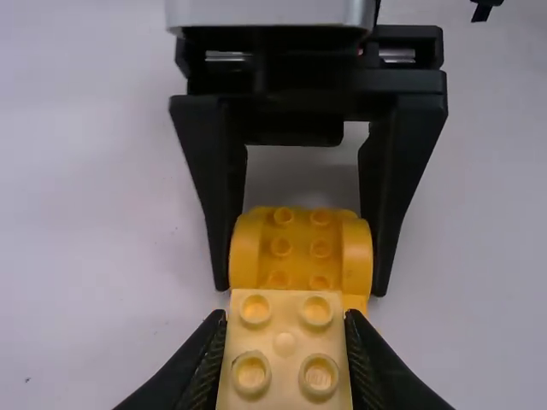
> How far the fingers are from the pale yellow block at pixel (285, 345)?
Approximately 5 mm.
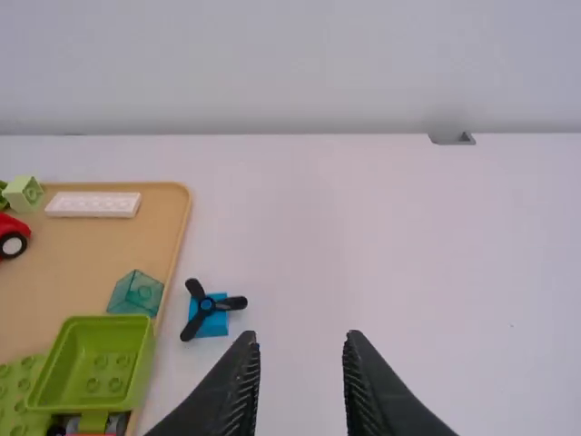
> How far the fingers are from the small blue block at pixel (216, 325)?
Approximately 213 mm.
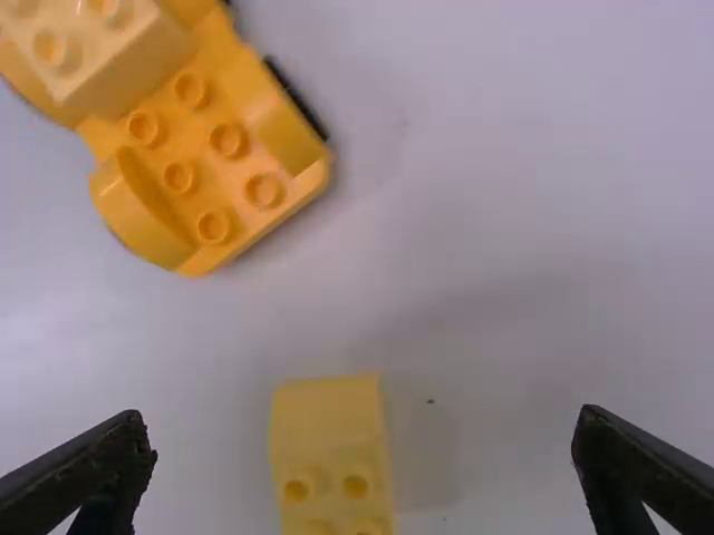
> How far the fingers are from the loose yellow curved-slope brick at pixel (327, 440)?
Approximately 24 mm.
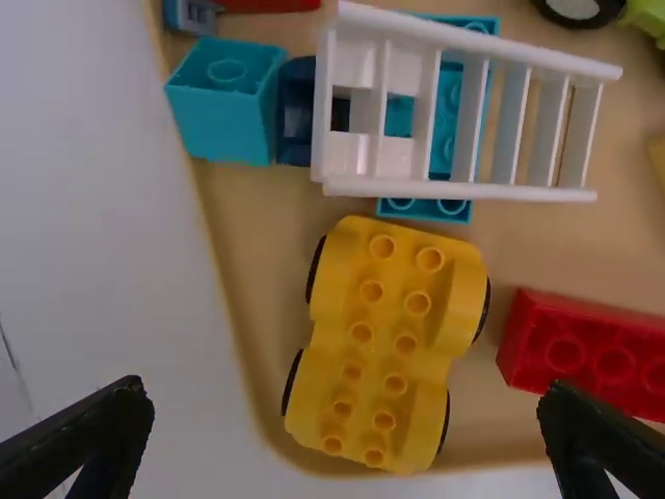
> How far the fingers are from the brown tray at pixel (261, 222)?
Approximately 95 mm.
